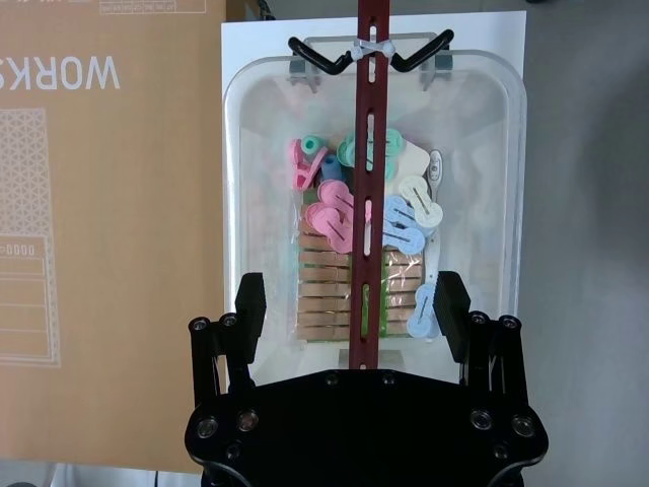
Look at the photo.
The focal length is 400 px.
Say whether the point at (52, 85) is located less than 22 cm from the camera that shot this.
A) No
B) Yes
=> A)
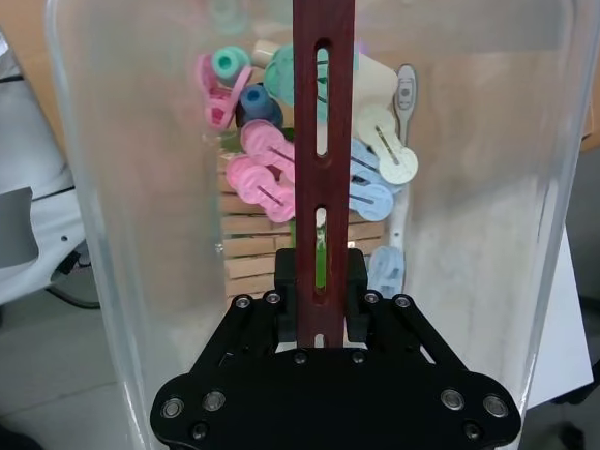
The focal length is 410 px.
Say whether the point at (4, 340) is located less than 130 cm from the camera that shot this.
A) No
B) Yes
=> B)
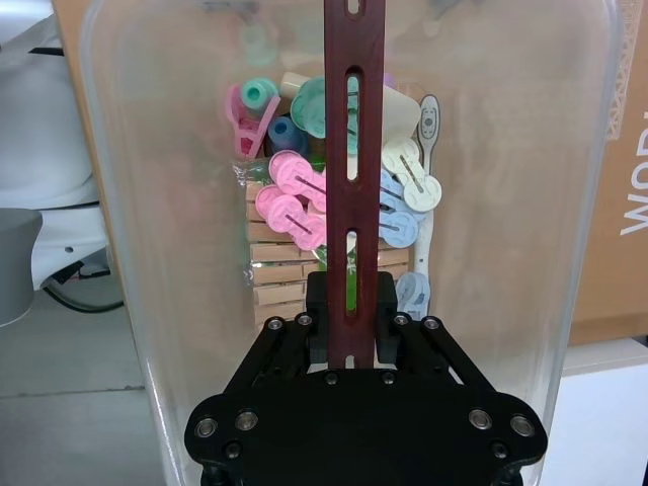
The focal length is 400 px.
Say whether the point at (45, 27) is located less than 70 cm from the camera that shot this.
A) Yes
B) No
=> A)
